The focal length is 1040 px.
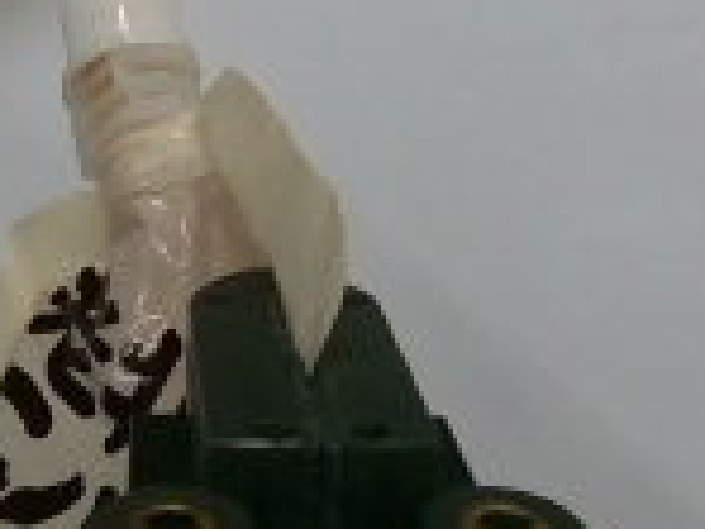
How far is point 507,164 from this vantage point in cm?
30.7

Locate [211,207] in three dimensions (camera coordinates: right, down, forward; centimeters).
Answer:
(-1.8, -0.7, 13.0)

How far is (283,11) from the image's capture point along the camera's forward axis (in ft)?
1.104

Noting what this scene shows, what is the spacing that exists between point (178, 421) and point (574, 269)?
0.205 metres

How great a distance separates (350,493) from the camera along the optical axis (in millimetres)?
81

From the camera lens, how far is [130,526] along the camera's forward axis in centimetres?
6.9

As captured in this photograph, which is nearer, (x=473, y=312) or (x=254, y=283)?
(x=254, y=283)

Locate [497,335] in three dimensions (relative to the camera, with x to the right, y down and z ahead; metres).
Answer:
(0.035, 0.018, 0.267)

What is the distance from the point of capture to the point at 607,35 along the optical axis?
35.4 centimetres

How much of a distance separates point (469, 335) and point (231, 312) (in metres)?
0.163

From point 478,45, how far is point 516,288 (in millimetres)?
98

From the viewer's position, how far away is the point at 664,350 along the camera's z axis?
0.273m

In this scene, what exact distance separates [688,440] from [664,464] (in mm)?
10

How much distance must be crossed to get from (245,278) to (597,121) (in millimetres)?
226

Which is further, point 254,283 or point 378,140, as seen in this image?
point 378,140

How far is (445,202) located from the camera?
0.294 metres

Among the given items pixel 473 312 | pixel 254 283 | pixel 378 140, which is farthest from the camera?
pixel 378 140

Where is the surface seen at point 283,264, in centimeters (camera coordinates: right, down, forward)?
(-0.8, 0.0, 11.8)

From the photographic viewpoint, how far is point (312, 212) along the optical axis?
11.7cm

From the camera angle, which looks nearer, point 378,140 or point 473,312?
point 473,312

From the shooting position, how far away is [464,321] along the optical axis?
10.55 inches

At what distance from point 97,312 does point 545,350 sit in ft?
0.532

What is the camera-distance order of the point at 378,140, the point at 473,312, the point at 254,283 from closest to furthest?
1. the point at 254,283
2. the point at 473,312
3. the point at 378,140
